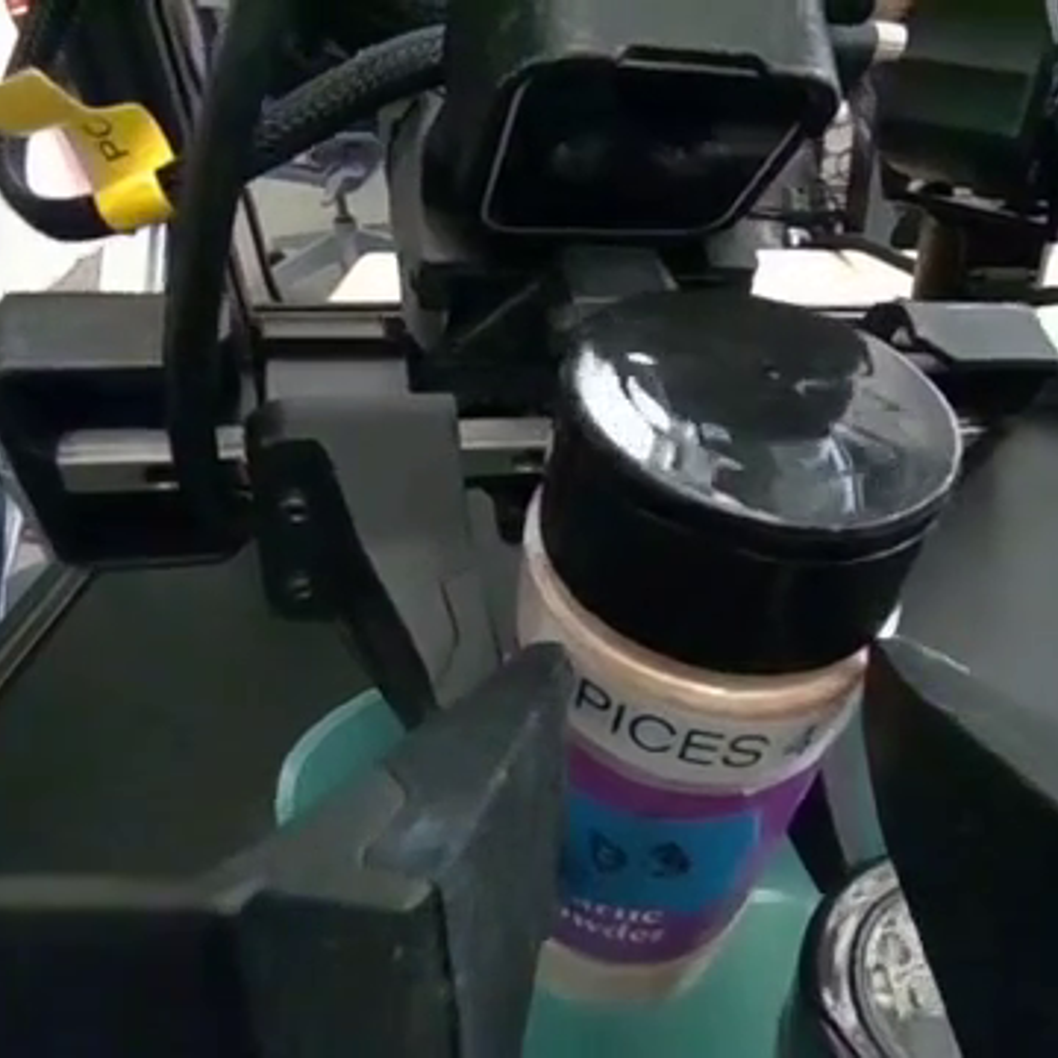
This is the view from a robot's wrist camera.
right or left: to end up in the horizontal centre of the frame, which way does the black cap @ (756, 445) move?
Left.
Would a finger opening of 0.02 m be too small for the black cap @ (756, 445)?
Yes.
